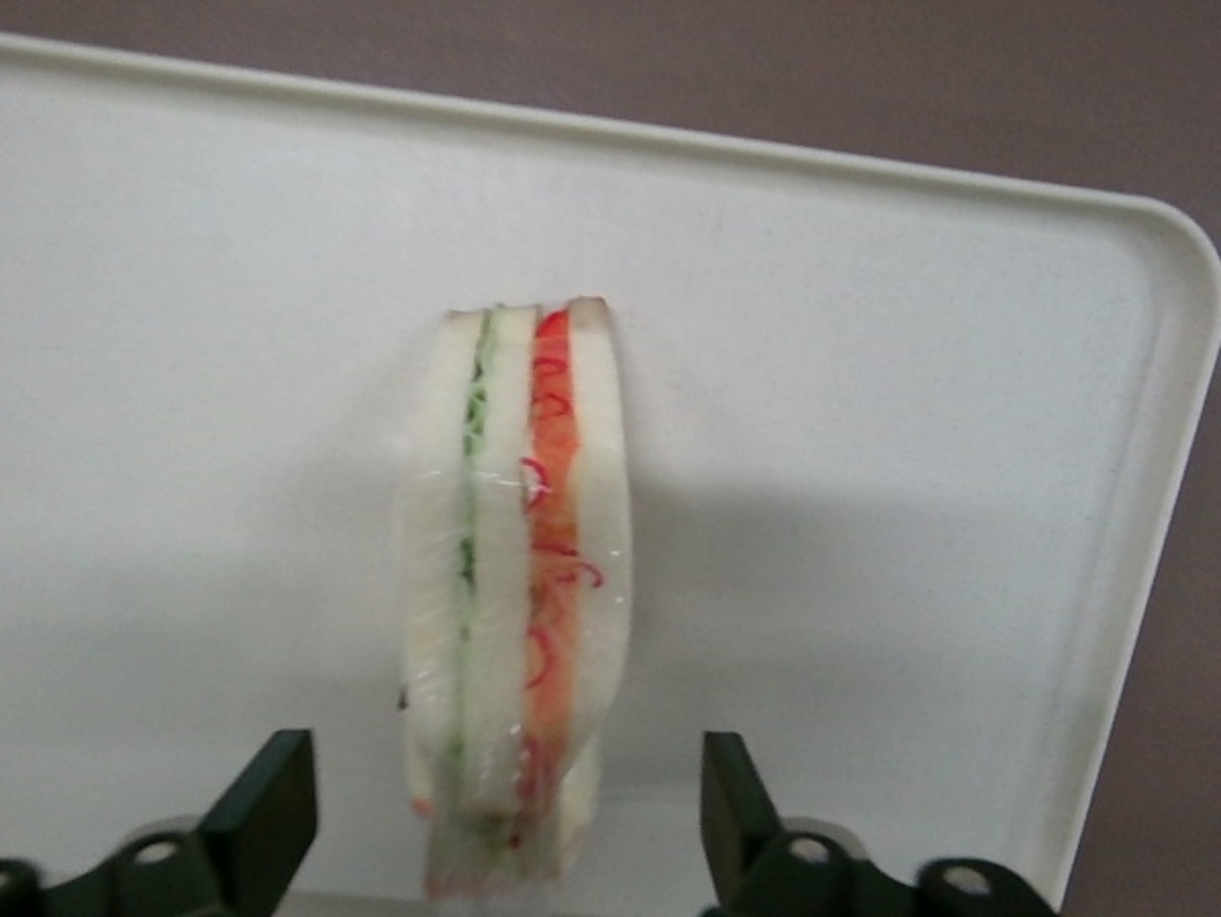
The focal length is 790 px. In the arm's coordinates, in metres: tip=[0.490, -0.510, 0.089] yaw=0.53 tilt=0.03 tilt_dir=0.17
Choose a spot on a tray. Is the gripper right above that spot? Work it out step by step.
Tray: pixel (915, 387)
Spot straight below the gripper: (514, 754)
Error right in the picture ~ 0.119 m
Error up in the picture ~ 0.071 m
Picture right, in the arm's axes = (cos(yaw), sin(yaw)) = (cos(0.53), sin(0.53)) = (0.863, 0.506)
Picture up, in the arm's axes = (-sin(yaw), cos(yaw)) = (-0.506, 0.863)
Move = error right * picture right + error up * picture up = 0.119 * (0.863, 0.506) + 0.071 * (-0.506, 0.863) = (0.067, 0.121) m
Goal = tip + move = (0.490, -0.510) + (0.067, 0.121) = (0.557, -0.389) m
Length of the move = sqrt(0.067**2 + 0.121**2) = 0.138 m
Lined up (within 0.02 m)? 0.138 >= 0.02, so no
